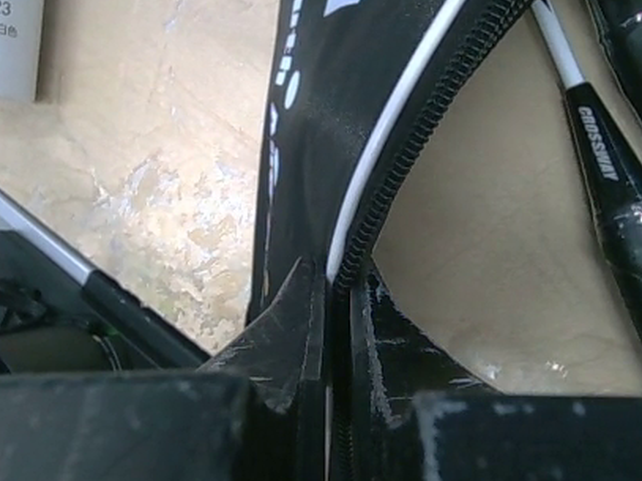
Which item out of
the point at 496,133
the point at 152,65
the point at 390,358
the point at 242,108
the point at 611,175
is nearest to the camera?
the point at 390,358

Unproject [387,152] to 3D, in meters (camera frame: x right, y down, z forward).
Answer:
(0.013, -0.017, 0.117)

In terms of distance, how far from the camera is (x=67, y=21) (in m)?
0.335

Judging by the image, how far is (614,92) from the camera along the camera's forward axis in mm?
215

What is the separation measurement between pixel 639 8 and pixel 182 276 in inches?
8.86

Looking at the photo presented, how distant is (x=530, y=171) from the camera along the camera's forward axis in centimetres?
23.0

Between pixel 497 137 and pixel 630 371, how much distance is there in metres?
0.097

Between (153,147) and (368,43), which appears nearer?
(368,43)

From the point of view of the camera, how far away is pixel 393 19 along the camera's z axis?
128 millimetres

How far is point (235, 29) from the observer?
287 mm

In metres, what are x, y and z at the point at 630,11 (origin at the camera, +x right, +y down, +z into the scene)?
(0.102, -0.075, 0.194)

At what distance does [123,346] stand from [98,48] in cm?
15.5

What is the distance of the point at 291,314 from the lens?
10.6 centimetres

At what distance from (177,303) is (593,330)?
0.188 metres

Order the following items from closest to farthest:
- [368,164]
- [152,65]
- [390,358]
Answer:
[390,358] → [368,164] → [152,65]

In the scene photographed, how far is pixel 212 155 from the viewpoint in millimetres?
295

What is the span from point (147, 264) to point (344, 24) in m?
0.198

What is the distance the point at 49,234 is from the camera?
0.344 m

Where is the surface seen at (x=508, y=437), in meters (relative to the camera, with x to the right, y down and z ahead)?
(0.010, 0.010, 0.032)

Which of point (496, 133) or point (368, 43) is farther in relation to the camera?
point (496, 133)

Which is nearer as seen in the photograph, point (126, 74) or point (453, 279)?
point (453, 279)

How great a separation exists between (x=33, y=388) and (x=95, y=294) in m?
0.308

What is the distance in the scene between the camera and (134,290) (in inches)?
12.56
